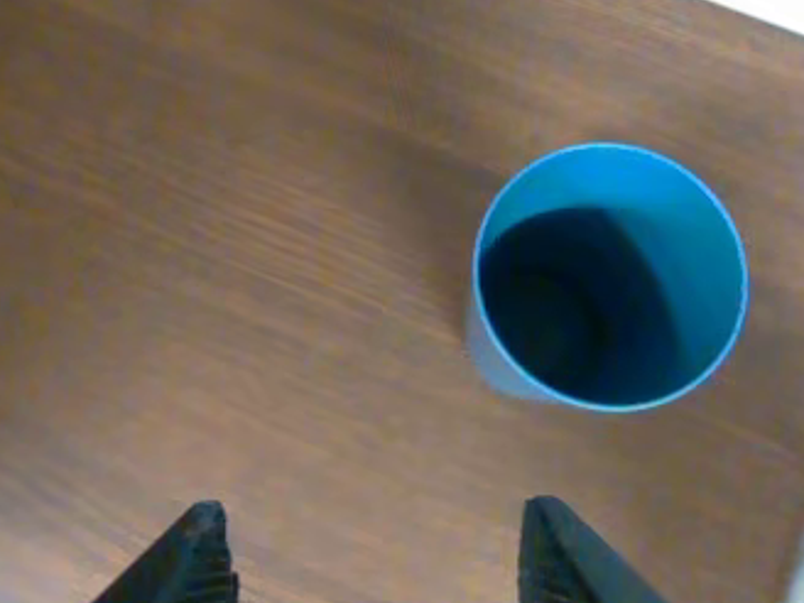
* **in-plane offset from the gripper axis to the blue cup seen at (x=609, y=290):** right 11cm, down 12cm
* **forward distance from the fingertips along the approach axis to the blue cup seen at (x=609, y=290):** 28cm
